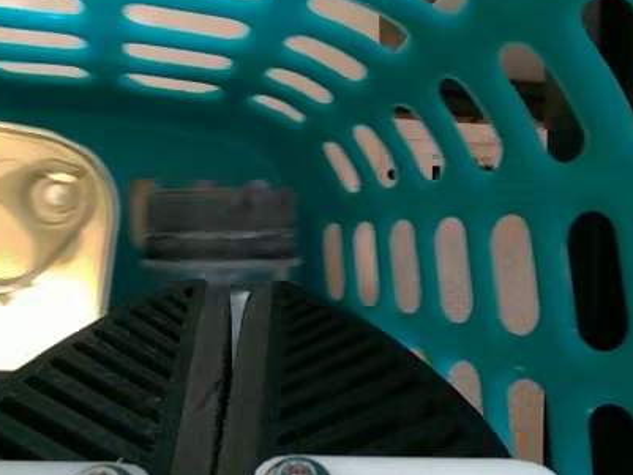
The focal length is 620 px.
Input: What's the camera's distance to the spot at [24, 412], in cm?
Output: Approx. 8.4 cm.
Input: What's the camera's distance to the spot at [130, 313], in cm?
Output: Approx. 11.1 cm.
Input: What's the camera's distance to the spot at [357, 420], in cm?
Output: Approx. 8.9 cm.
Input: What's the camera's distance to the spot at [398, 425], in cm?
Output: Approx. 8.8 cm.
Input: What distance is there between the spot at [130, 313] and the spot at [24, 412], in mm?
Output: Approx. 30 mm.
